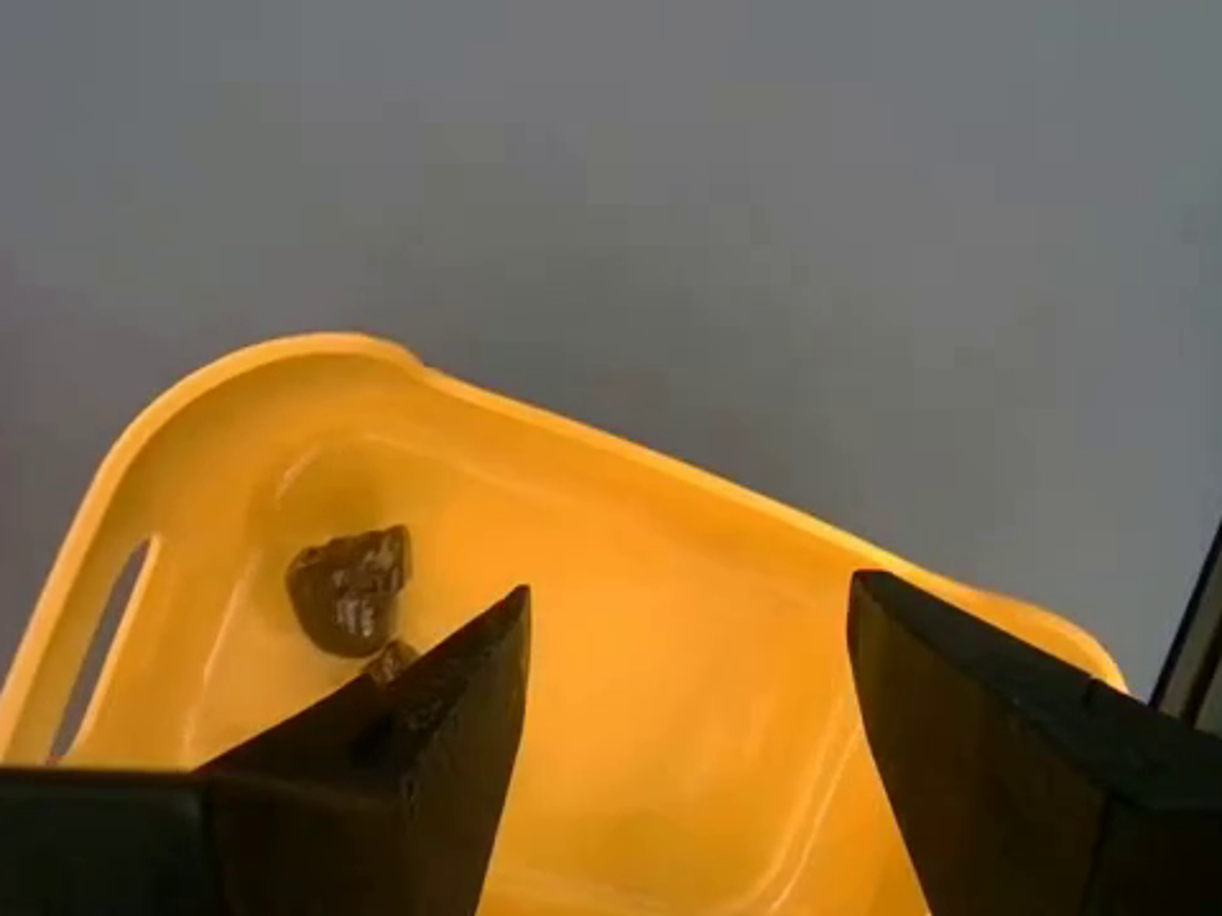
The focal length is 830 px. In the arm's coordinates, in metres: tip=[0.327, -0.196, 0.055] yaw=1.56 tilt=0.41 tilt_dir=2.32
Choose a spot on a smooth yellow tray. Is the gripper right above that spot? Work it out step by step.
Smooth yellow tray: at (613, 547)
Where the gripper would land: (560, 544)
Gap right in the picture ~ 0.011 m
Gap up in the picture ~ -0.002 m
Picture right, in the arm's axes = (cos(yaw), sin(yaw)) = (cos(1.56), sin(1.56)) = (0.011, 1.000)
Picture up, in the arm's axes = (-sin(yaw), cos(yaw)) = (-1.000, 0.011)
Move = gap right * picture right + gap up * picture up = 0.011 * (0.011, 1.000) + (-0.002) * (-1.000, 0.011) = (0.002, 0.011) m
Goal = tip + move = (0.327, -0.196) + (0.002, 0.011) = (0.329, -0.185) m
Length of the move = sqrt(0.002**2 + 0.011**2) = 0.011 m
Lined up (within 0.02 m)? 0.011 < 0.02, so yes
